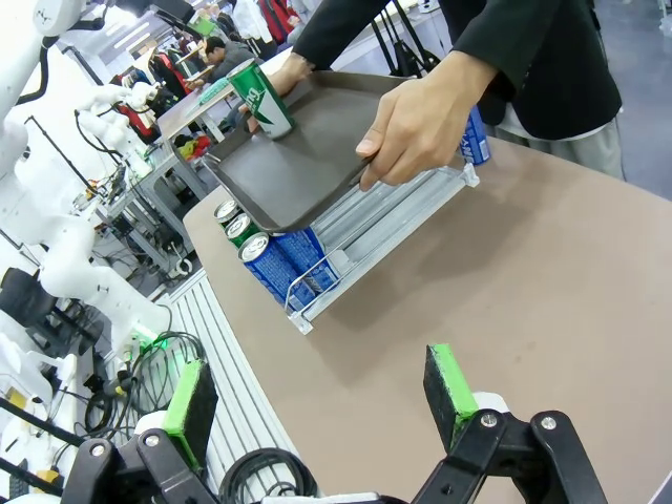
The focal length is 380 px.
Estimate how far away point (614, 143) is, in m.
0.691
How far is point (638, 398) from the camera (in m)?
0.283
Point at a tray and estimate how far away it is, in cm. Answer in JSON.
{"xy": [303, 138], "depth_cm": 59.3}
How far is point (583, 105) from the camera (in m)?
0.618
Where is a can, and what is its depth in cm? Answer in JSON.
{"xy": [260, 97], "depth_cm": 57.5}
